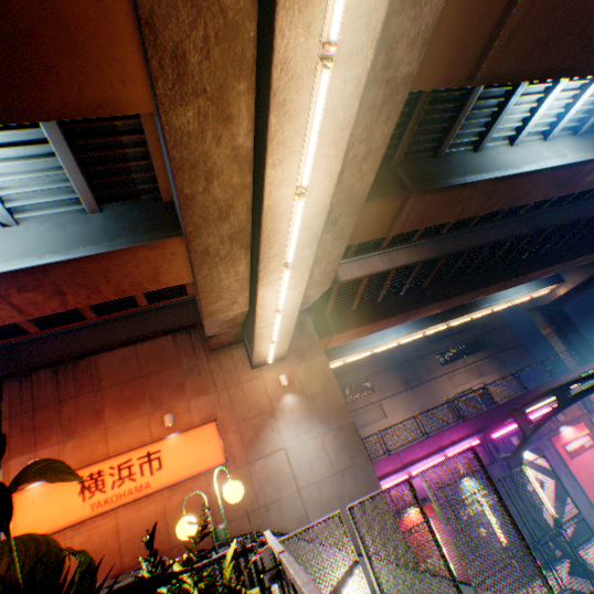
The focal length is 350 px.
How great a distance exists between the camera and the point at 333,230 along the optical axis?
30.8 ft

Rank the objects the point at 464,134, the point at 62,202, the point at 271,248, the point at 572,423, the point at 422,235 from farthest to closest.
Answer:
the point at 572,423
the point at 422,235
the point at 464,134
the point at 62,202
the point at 271,248

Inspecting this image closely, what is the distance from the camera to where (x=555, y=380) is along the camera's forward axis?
851 inches

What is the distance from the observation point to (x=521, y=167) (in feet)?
39.8

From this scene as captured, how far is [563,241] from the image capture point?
87.6 ft

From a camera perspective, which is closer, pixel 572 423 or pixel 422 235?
pixel 422 235

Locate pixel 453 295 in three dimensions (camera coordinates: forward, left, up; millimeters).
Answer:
(22866, -10309, 125)

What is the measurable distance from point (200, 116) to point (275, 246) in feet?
10.6

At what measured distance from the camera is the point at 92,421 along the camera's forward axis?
44.6 ft

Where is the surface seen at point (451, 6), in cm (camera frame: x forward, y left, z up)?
(606, -277, 521)

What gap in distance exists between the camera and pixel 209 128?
562 cm

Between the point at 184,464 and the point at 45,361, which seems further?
the point at 45,361

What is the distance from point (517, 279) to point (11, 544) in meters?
29.2

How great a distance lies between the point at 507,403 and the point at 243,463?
52.3ft

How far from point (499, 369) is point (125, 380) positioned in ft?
149

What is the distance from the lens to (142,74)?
539 cm

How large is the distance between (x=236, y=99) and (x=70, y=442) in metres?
13.4

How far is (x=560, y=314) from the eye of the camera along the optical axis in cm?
3557

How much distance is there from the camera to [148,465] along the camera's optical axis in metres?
12.9

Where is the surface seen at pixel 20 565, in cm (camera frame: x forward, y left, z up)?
(159, 118, -114)

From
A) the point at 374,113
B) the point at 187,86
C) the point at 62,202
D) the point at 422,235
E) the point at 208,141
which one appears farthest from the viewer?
the point at 422,235

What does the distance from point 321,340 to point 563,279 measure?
86.7 feet

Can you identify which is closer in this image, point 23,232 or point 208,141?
point 208,141
